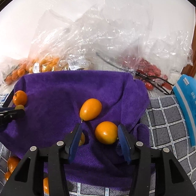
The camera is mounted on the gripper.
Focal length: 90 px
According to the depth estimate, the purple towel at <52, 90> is 21.2cm from the camera.
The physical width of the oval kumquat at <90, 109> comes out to 4.1cm.
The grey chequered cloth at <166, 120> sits 15.1cm from the camera.
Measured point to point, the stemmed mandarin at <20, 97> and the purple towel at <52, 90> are 9.0cm apart.
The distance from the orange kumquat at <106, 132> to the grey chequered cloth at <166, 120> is 12.9cm.
